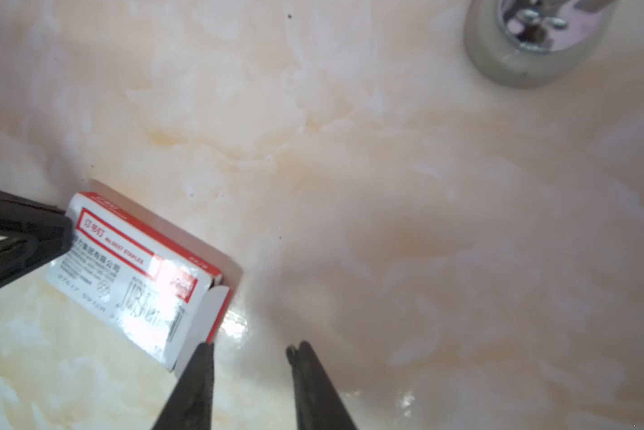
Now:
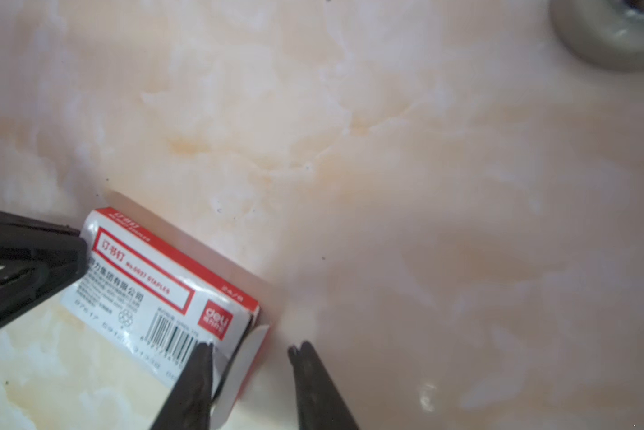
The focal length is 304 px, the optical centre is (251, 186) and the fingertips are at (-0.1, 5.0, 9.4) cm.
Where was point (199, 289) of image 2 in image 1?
[169, 259]
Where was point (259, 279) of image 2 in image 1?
[224, 255]
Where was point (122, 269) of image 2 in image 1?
[102, 244]
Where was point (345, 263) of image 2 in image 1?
[299, 241]
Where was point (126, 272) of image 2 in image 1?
[105, 246]
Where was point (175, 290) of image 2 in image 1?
[148, 260]
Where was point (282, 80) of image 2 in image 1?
[249, 83]
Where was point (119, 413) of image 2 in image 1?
[96, 379]
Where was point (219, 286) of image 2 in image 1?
[187, 256]
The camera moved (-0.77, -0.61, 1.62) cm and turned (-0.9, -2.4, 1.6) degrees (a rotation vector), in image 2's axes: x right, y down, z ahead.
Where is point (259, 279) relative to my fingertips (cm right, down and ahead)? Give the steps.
In image 1: (224, 255)
Lens distortion: small
With the camera's turn undone = (224, 255) rotated by (0.9, 2.4, -1.6) degrees = (239, 250)
Parallax in y = 250 - 279 = -29 px
Pixels from centre = 250 - 186 = 64 px
Depth = (focal length × move down - pixels from centre × move ahead) / parallax = (304 × (-0.61) - 64 × 1.62) / (-29) = (-185.44 - 103.68) / (-29) = -289.12 / (-29) = 10.0 cm
Right of the camera ≈ 0.3 cm
Down from the camera ≈ 2.9 cm
Offset = (right, down, depth) - fingertips = (0.3, 2.9, 10.0) - (-0.1, 5.0, 9.4) = (0.4, -2.1, 0.6) cm
Between the fingers? maybe
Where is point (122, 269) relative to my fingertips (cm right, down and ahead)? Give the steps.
In image 1: (102, 244)
Lens distortion: small
With the camera's turn undone = (102, 244) rotated by (0.9, 2.4, -1.6) degrees = (119, 242)
Parallax in y = 242 - 269 = -27 px
Pixels from centre = 242 - 186 = 56 px
Depth = (focal length × move down - pixels from centre × move ahead) / parallax = (304 × (-0.61) - 56 × 1.62) / (-27) = (-185.44 - 90.72) / (-27) = -276.16 / (-27) = 10.2 cm
Right of the camera ≈ -4.3 cm
Down from the camera ≈ 2.6 cm
Offset = (right, down, depth) - fingertips = (-4.3, 2.6, 10.2) - (-0.1, 5.0, 9.4) = (-4.2, -2.4, 0.8) cm
Between the fingers? no
